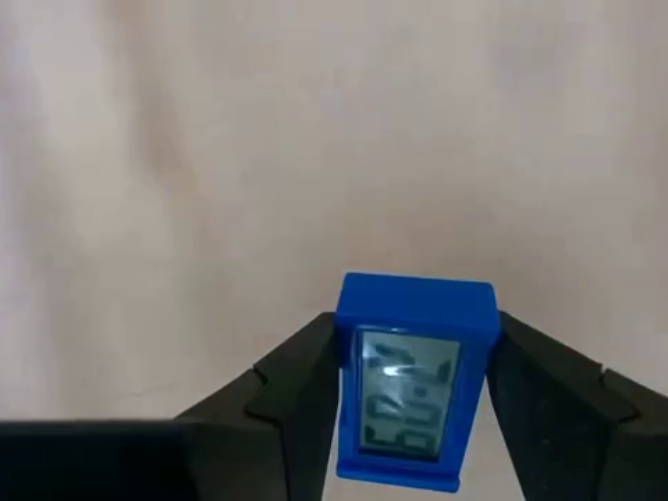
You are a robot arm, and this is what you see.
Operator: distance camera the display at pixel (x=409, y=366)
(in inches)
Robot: ~3.9 in
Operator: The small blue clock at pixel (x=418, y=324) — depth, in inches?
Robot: ~3.7 in
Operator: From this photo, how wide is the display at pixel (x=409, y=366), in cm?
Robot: ~1.9 cm
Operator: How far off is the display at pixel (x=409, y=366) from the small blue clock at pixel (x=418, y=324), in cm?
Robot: ~1.1 cm
